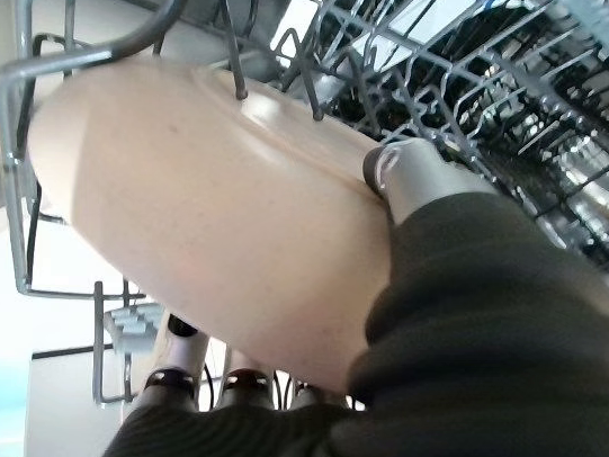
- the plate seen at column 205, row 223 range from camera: 8.0 cm.
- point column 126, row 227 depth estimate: 8.3 cm.
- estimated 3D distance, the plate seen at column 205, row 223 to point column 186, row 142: 2.1 cm.
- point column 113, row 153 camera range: 8.2 cm.
